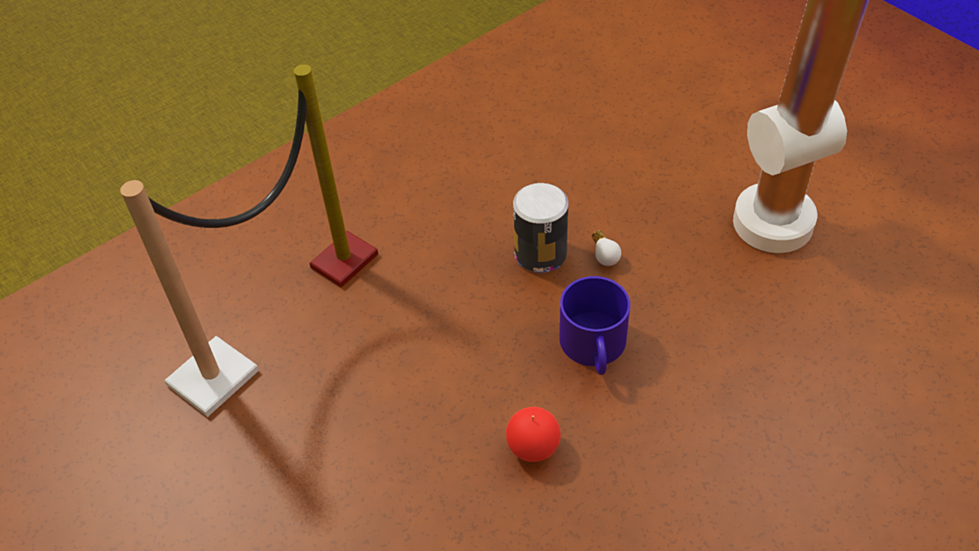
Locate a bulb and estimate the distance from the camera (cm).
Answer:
(606, 249), 142.9 cm

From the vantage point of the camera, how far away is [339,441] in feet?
4.225

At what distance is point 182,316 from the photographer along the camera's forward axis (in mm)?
1234

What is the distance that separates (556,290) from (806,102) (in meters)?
0.409

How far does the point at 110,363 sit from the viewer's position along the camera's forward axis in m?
1.377

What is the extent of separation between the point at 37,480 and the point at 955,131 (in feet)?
4.587

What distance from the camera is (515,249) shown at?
144.9 cm

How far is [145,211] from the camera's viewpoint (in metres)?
1.100

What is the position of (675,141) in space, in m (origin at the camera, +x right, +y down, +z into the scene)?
(0.289, -0.207, 1.609)

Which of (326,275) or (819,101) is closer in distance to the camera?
(819,101)

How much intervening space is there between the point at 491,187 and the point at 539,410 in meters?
0.439

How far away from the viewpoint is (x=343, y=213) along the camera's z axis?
5.046ft

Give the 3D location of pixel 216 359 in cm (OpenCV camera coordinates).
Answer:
(-35.8, 11.0, 135.7)

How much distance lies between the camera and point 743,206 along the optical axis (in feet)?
4.822

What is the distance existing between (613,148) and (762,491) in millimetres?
606

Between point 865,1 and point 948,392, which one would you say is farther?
point 948,392

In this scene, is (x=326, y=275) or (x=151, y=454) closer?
(x=151, y=454)

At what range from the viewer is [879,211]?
4.923 ft
